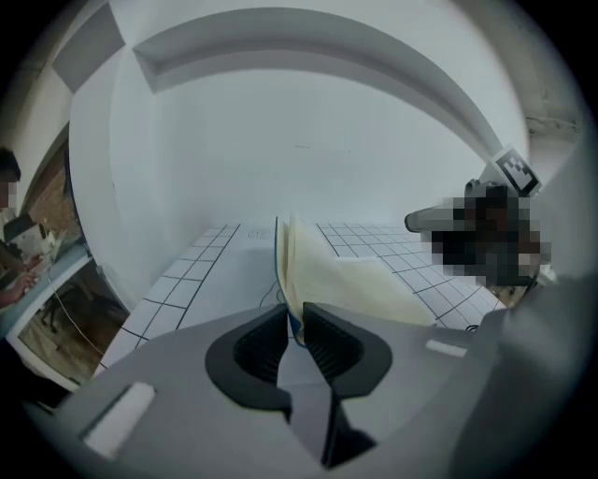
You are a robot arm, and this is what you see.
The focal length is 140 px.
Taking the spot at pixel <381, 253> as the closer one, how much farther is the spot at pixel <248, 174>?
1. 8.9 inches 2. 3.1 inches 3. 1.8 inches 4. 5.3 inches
2.
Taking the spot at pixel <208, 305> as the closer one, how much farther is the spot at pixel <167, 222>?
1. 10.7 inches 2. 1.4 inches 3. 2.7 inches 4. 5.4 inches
1.
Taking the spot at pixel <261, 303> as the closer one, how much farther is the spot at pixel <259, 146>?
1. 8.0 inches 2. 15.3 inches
1.
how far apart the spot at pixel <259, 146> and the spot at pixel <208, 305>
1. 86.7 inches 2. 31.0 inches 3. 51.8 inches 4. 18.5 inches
4.
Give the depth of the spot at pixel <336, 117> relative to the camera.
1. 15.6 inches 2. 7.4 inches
1.
